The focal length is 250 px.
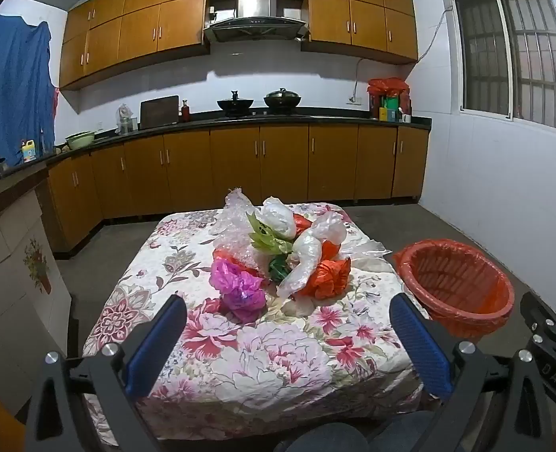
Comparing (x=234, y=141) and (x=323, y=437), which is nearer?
(x=323, y=437)

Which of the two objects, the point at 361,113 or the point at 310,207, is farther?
the point at 361,113

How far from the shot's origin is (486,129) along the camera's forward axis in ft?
3.82

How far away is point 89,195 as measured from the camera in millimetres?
1611

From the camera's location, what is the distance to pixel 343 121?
1.76 metres

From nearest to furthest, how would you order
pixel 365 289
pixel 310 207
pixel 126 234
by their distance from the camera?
1. pixel 365 289
2. pixel 310 207
3. pixel 126 234

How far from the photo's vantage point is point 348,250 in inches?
19.86

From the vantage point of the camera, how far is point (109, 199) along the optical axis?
69.93 inches

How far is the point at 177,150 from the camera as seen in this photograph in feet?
5.63

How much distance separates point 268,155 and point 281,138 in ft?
0.55

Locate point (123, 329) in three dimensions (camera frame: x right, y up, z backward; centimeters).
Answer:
(-24.8, -16.2, -30.6)

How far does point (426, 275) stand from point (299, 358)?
43.6 centimetres

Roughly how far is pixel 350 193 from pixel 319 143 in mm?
517

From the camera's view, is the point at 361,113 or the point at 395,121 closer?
the point at 395,121

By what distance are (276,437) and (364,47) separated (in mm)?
2509

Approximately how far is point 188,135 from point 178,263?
1.50 meters

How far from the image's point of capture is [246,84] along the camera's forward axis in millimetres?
2034

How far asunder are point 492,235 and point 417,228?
0.63 m

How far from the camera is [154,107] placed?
1.96 m

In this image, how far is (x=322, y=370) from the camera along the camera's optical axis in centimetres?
26.0

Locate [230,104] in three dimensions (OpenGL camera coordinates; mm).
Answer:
(-392, 992, -1792)

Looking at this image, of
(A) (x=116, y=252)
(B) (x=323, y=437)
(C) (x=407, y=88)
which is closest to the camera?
(B) (x=323, y=437)

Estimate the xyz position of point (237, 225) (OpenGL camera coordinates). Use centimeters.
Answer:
(-7.3, 0.1, -43.9)
